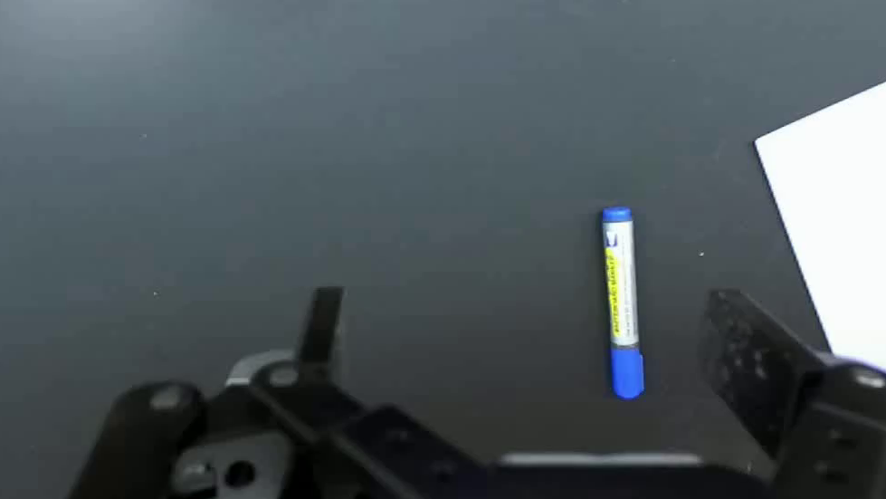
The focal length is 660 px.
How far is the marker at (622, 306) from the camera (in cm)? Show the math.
Real size ≈ 13.5 cm
Endpoints: (615, 206), (629, 399)
Size in pixels = √((629 − 615)² + (399 − 206)²) = 194 px
Distance from the camera = focal length × real size ÷ size in pixels = 660 × 13.5 ÷ 194 = 45.9 cm
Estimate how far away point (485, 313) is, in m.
0.459
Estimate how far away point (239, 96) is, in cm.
44.2
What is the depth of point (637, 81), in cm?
41.7
